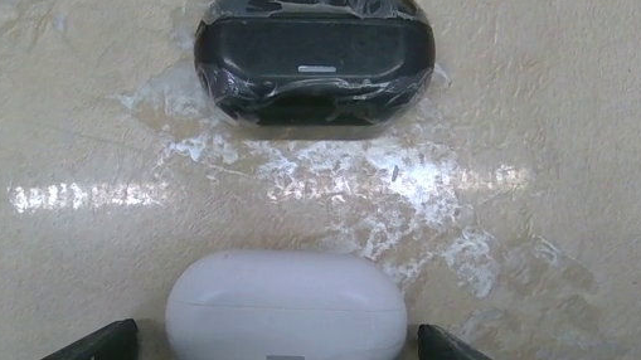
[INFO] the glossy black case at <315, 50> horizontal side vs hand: right
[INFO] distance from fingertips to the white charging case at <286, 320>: 2 cm
